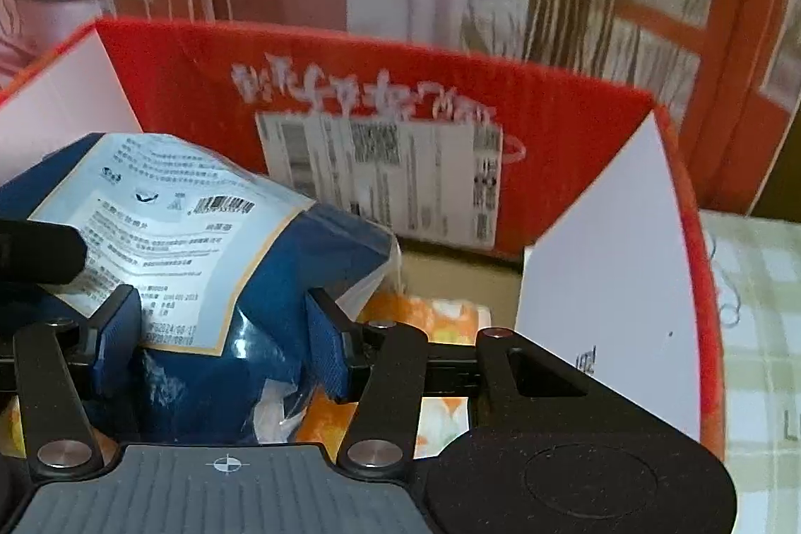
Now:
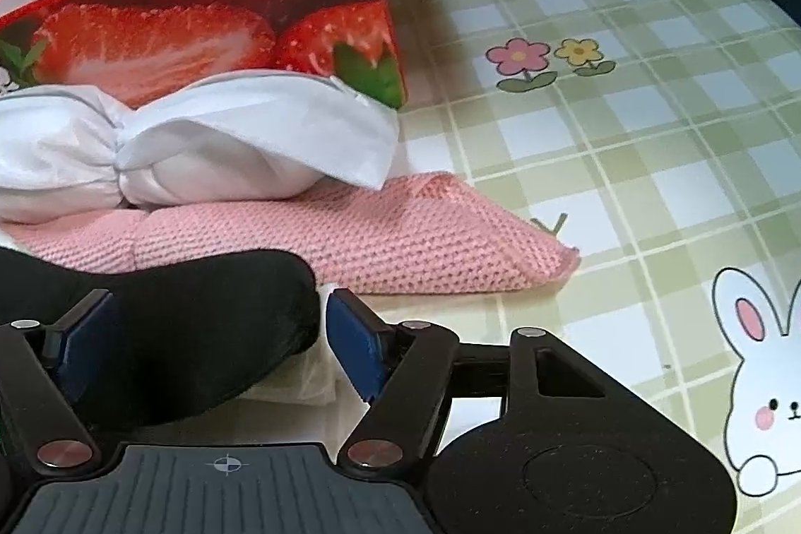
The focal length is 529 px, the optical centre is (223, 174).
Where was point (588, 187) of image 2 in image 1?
out of view
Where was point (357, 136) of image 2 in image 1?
out of view
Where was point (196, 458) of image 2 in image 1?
on the gripper
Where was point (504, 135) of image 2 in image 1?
out of view
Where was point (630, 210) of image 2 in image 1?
out of view
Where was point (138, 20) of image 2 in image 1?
out of view
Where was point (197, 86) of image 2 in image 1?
out of view
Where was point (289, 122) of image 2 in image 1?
out of view
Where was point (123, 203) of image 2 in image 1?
out of view
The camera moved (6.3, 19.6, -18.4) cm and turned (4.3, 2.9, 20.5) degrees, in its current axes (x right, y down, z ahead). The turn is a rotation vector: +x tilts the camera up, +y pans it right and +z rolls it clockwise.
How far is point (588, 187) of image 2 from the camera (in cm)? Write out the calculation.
Match in image 1: out of view, so can't triangulate
Depth by eye ~ 19.6 cm
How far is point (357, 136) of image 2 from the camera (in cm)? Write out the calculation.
Match in image 1: out of view, so can't triangulate
Depth by eye ~ 21.4 cm
